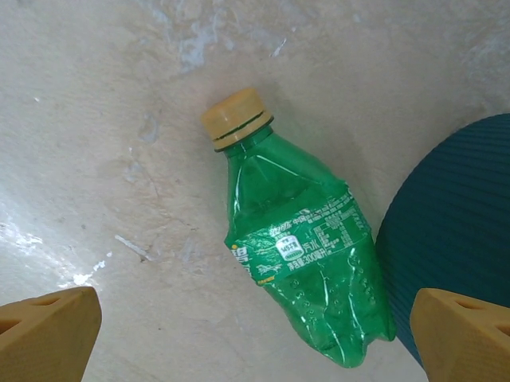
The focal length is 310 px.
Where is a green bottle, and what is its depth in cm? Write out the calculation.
Pixel: (300, 236)
Opposite edges: (204, 113), (386, 339)
Span in the image = √((386 − 204)² + (339 − 113)²) = 290 px
Actual span ≈ 15.3 cm
Distance = focal length × actual span ÷ span in the image = 310 × 15.3 ÷ 290 = 16.4 cm
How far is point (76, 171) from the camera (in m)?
0.15
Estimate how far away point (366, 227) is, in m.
0.16
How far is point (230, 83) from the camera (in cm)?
15.8
